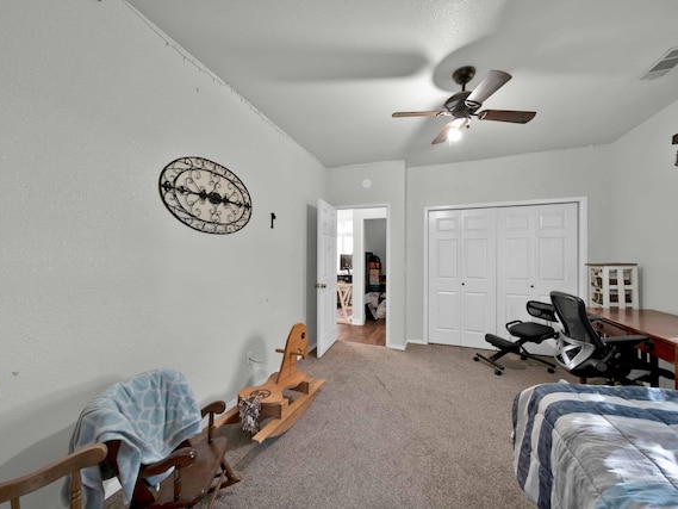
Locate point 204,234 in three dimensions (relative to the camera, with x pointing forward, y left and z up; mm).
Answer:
(1908, 974, 147)

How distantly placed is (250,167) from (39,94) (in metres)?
1.36

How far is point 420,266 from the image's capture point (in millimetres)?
3940

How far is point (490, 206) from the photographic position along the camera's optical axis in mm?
3633

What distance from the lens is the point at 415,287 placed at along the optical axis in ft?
13.0

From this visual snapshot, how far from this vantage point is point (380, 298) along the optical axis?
5.46 metres

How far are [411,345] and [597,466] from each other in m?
3.20

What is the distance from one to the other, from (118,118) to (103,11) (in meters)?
0.52

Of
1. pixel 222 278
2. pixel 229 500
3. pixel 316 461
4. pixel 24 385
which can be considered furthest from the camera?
pixel 222 278

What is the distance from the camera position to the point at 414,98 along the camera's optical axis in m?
2.23

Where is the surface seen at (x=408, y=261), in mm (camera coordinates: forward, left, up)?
(4003, -1033, -105)

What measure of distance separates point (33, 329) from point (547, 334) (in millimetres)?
4018

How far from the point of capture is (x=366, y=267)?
18.2ft

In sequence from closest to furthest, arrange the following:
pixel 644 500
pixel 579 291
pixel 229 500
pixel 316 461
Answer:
pixel 644 500 → pixel 229 500 → pixel 316 461 → pixel 579 291

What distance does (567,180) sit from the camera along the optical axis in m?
3.34

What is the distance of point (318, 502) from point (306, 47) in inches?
104

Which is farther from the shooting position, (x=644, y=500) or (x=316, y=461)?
(x=316, y=461)

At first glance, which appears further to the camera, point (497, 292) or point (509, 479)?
point (497, 292)

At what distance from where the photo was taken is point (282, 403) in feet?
6.11

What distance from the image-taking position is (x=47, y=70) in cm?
113

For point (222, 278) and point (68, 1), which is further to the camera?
point (222, 278)

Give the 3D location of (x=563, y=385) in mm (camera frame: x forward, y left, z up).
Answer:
(1231, -1021, -597)

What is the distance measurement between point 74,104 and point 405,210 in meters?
3.43
